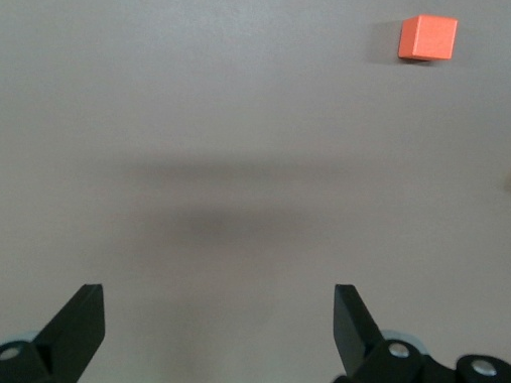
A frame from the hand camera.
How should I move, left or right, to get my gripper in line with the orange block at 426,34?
Right
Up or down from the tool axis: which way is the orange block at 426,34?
Up
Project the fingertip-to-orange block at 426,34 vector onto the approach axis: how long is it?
Approximately 329 millimeters
